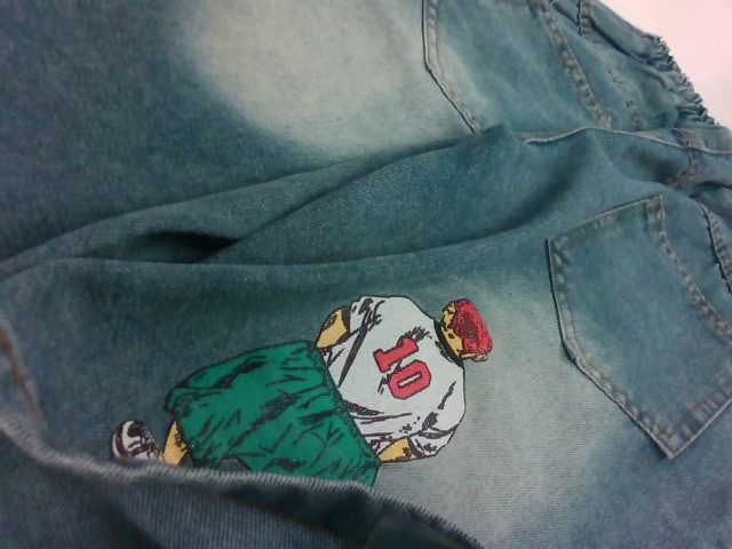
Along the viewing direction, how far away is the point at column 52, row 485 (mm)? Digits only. 163
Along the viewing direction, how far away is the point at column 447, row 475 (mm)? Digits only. 242
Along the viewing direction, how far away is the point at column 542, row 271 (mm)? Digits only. 325
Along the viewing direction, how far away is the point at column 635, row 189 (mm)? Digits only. 378
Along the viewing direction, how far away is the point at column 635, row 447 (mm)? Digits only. 312
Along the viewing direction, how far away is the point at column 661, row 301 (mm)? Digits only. 377
